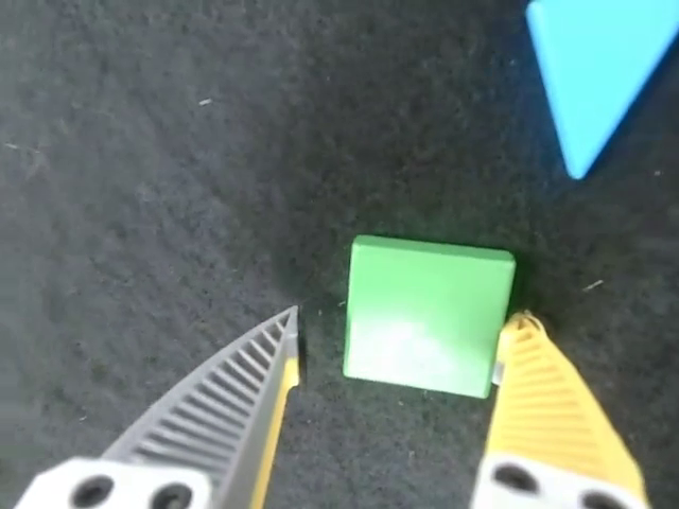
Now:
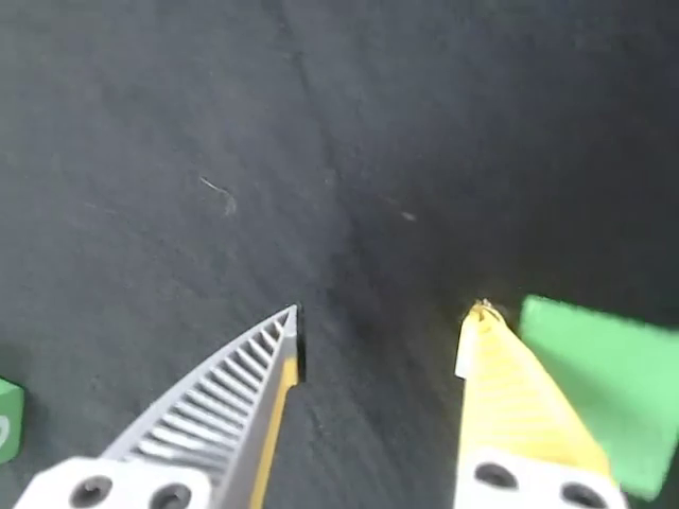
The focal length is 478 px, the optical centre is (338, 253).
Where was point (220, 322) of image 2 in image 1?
[53, 333]
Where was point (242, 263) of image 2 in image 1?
[42, 263]
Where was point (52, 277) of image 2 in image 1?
out of view
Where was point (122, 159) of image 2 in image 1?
out of view
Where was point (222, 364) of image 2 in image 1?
on the gripper
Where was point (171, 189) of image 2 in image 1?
out of view
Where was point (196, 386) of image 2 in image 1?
on the gripper
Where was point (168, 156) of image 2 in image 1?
out of view
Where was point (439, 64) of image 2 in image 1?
out of view
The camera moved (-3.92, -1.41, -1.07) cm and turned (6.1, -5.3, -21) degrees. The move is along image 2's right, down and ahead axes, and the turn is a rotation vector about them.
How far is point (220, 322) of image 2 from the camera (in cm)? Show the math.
Match in image 1: (53, 333)
Lens distortion: small
Corrected for the turn = (53, 333) rotated by (-6.1, 5.3, 21) degrees = (88, 283)
Shift in x = 88 - 220 = -132 px
Pixels from centre = 88 - 338 = -250 px
Depth = (focal length * move right - pixels from centre * move ahead) / shift = (478 * (-3.92) - (-250) * (-1.07)) / (-132) = (-1873.76 - 267.5) / (-132) = -2141.26 / (-132) = 16.2 cm
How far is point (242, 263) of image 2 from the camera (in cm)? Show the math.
Match in image 1: (42, 263)
Lens distortion: small
Corrected for the turn = (42, 263) rotated by (-6.1, 5.3, 21) degrees = (106, 218)
Shift in x = 106 - 242 = -136 px
Pixels from centre = 106 - 338 = -232 px
Depth = (focal length * move right - pixels from centre * move ahead) / shift = (478 * (-3.92) - (-232) * (-1.07)) / (-136) = (-1873.76 - 248.24) / (-136) = -2122 / (-136) = 15.6 cm
